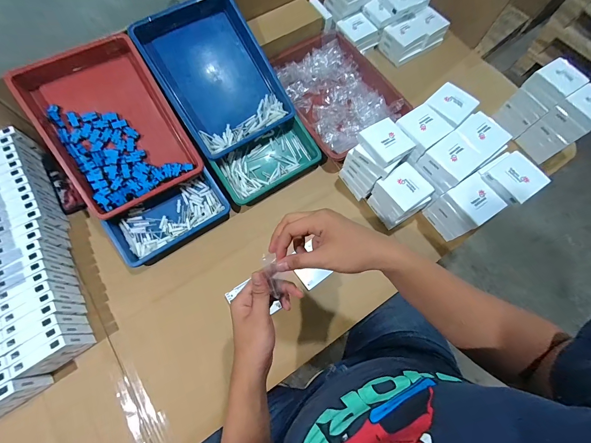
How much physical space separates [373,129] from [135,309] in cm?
60.5

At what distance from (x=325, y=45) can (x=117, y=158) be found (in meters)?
0.61

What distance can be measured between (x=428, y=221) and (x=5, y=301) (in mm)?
852

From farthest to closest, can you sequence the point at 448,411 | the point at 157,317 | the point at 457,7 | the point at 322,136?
1. the point at 457,7
2. the point at 322,136
3. the point at 157,317
4. the point at 448,411

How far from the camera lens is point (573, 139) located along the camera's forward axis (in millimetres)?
622

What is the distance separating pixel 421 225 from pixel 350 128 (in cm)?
29.7

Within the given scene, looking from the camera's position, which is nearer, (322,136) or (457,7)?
(322,136)

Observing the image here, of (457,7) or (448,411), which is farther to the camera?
(457,7)

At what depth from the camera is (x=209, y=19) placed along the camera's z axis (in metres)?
0.63

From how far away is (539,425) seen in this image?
0.672 feet

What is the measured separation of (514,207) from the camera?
151.8 cm

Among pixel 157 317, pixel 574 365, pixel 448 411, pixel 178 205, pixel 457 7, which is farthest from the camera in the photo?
pixel 457 7

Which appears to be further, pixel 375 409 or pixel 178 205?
pixel 178 205

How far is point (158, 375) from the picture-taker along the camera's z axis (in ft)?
1.78

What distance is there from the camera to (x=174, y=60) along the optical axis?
0.62 m

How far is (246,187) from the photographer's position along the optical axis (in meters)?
0.66

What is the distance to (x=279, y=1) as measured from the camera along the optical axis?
2.461ft

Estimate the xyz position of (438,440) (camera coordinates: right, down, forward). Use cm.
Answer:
(11.3, 17.4, 22.2)

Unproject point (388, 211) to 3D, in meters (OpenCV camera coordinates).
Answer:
(0.200, -0.021, 0.601)

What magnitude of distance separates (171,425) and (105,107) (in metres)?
0.65

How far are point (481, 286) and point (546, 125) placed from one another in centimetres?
91.6

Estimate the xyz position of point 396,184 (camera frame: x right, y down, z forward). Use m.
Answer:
(0.206, -0.077, 0.574)

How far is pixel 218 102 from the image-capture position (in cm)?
65.3
